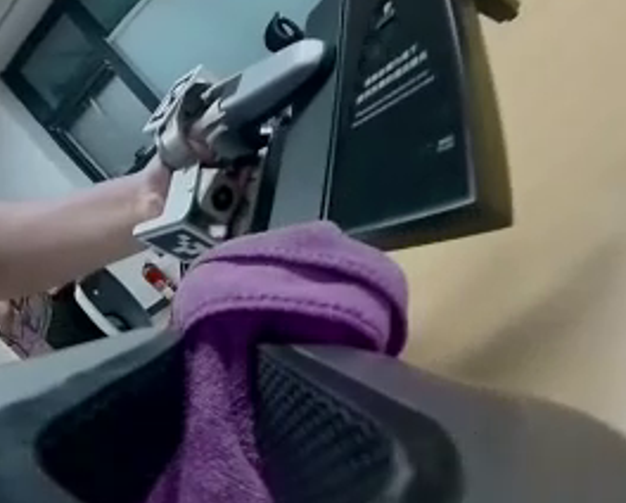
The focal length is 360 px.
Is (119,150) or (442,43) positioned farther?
(119,150)

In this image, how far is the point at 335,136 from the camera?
6.73 inches

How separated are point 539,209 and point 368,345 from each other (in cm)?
29.2

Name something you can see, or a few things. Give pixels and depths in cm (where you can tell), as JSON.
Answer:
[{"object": "cloth", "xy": [245, 357], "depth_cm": 10.7}, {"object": "phone", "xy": [404, 86]}]

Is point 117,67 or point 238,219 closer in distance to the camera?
point 238,219

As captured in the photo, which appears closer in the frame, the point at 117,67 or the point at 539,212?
the point at 539,212

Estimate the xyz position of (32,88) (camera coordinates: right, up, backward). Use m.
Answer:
(-2.322, 1.287, -2.198)

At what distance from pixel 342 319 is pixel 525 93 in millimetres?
497

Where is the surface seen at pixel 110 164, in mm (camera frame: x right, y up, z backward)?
(-1657, 671, -2593)

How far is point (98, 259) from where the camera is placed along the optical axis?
27.5 cm

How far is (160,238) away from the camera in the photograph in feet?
0.791

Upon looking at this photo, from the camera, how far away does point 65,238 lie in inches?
10.10

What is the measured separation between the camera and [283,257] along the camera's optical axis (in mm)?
108

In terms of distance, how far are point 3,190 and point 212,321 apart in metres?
3.403

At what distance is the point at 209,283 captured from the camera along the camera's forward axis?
0.104 metres

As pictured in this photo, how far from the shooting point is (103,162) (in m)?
2.580

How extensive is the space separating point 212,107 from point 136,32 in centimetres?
263.2

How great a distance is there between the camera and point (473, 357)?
273 mm
